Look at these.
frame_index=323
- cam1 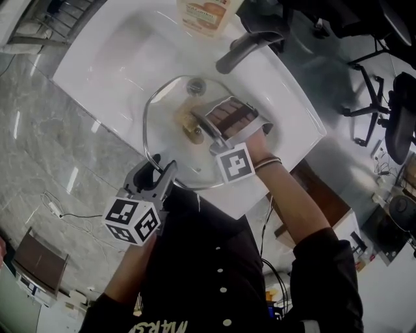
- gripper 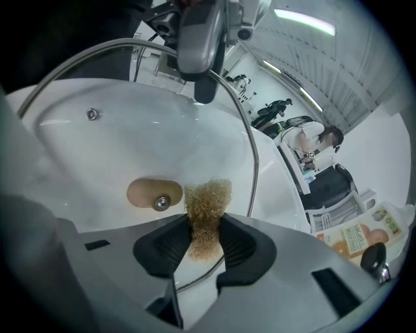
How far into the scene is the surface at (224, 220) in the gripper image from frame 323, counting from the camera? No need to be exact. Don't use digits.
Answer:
Ninety-three millimetres.
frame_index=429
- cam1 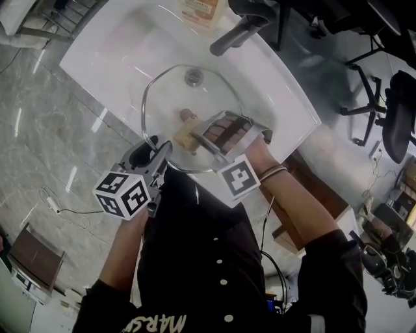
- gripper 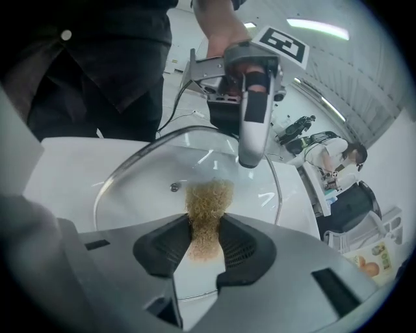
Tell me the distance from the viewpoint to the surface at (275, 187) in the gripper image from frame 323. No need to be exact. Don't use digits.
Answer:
Two hundred seventy-four millimetres.
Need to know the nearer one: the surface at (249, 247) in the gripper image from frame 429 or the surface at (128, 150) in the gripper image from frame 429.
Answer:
The surface at (249, 247) in the gripper image from frame 429.
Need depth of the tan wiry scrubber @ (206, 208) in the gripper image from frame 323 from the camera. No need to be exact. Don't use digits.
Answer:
Ninety-five millimetres.
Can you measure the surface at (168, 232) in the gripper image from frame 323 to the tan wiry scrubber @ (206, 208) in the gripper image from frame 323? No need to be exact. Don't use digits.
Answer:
Forty-four millimetres.
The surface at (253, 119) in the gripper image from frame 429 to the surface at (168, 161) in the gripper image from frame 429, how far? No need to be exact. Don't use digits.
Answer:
One hundred seven millimetres.
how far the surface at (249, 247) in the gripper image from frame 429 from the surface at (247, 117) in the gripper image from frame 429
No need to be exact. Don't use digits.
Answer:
One hundred eleven millimetres.
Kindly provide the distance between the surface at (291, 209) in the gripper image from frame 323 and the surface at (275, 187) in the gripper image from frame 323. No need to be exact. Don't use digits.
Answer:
Eighty-five millimetres.
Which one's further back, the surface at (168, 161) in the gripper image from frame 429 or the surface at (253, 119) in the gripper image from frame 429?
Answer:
The surface at (168, 161) in the gripper image from frame 429.
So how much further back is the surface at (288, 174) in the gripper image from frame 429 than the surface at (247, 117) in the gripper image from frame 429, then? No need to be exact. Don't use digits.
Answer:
Two hundred millimetres.
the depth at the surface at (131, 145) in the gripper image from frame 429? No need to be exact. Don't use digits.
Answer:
One hundred one millimetres.
